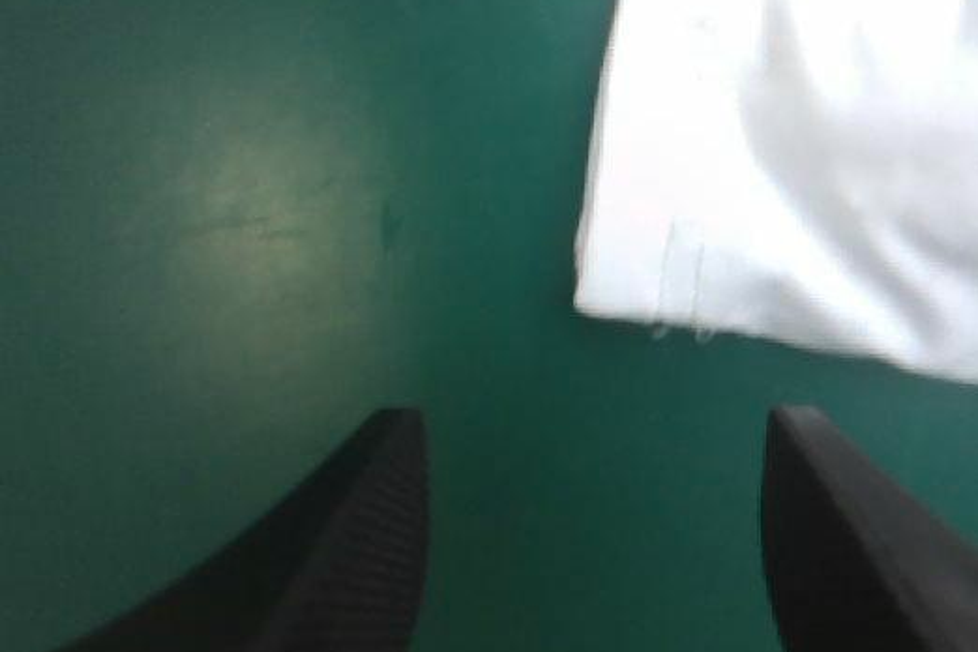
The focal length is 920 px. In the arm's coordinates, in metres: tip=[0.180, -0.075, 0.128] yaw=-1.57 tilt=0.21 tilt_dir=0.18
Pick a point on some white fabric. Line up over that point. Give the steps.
White fabric: pixel (896, 124)
Spot straight below the gripper: (610, 354)
Offset right in the picture ~ 0.050 m
Offset up in the picture ~ 0.041 m
Picture right, in the arm's axes = (cos(yaw), sin(yaw)) = (cos(-1.57), sin(-1.57)) = (0.001, -1.000)
Picture up, in the arm's axes = (-sin(yaw), cos(yaw)) = (1.000, 0.001)
Move = offset right * picture right + offset up * picture up = 0.050 * (0.001, -1.000) + 0.041 * (1.000, 0.001) = (0.041, -0.050) m
New position = tip + move = (0.180, -0.075) + (0.041, -0.050) = (0.221, -0.125) m
Distance to move = sqrt(0.041**2 + (-0.050)**2) = 0.065 m
Lined up before the move (within 0.02 m)? 0.065 >= 0.02, so no
